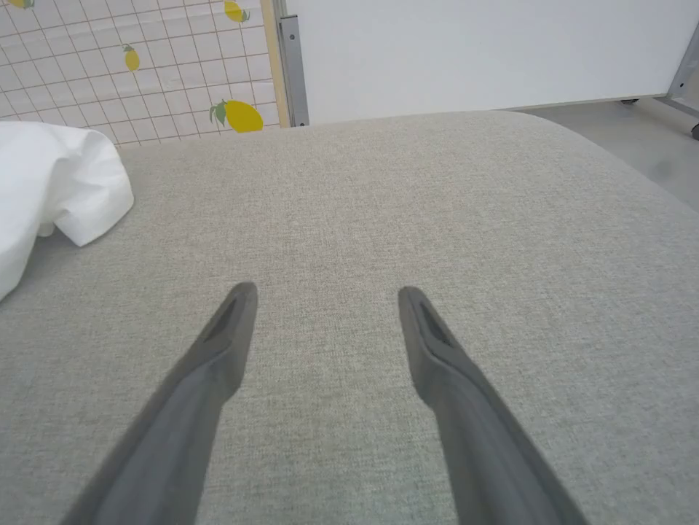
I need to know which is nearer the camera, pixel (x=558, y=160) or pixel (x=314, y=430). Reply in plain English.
Should be pixel (x=314, y=430).

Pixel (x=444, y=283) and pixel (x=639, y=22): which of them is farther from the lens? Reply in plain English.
Pixel (x=639, y=22) is deeper.

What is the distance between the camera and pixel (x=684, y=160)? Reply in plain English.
Depth: 41.3 in.

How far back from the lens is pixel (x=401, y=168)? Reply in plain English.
Approximately 11.5 in.

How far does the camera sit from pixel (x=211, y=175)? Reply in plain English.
About 11.3 in.

